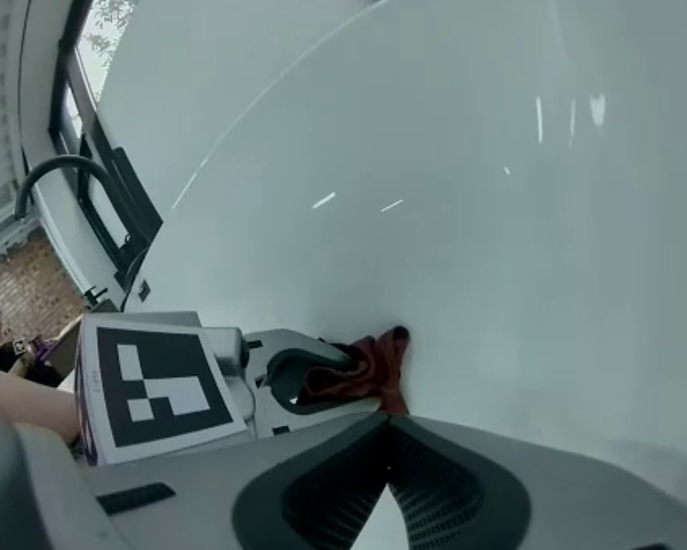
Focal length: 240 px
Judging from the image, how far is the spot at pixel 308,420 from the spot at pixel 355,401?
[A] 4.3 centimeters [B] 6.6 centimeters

[A]

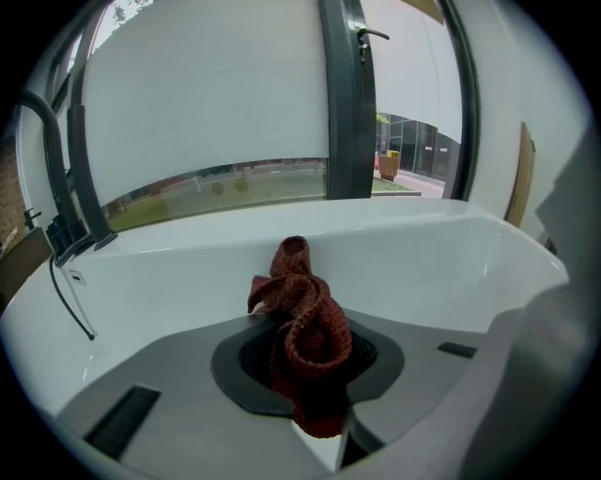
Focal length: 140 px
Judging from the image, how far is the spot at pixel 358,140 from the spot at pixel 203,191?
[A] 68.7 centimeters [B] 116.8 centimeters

[A]

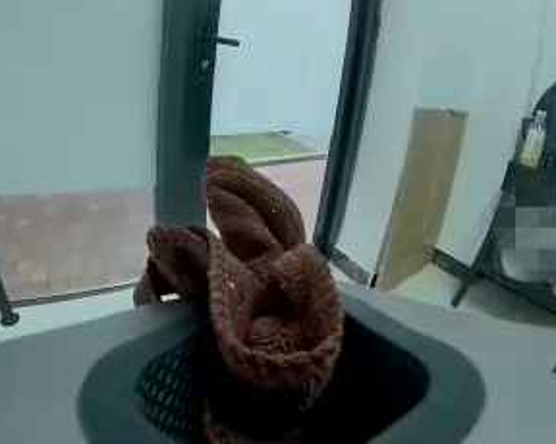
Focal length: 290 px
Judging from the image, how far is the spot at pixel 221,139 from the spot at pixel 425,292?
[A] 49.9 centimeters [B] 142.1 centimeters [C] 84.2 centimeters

[B]

